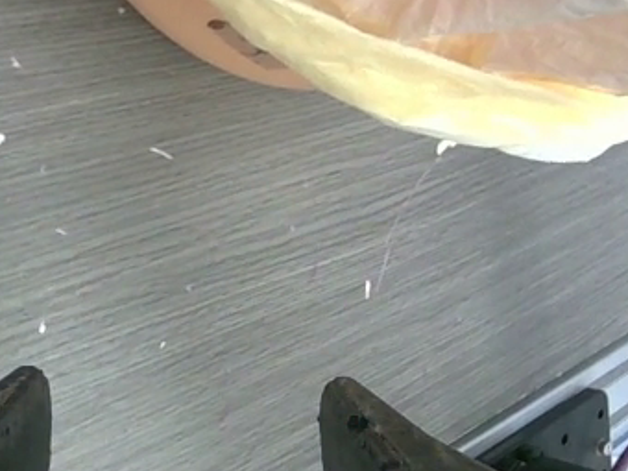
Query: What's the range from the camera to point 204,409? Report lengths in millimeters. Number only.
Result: 308
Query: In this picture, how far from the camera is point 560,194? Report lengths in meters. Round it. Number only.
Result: 0.48
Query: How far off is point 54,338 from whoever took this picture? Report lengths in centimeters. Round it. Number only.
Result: 26
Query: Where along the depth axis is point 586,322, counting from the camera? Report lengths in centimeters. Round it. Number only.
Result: 51
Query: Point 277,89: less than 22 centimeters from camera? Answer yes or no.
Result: no
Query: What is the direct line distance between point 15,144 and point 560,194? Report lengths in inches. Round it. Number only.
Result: 13
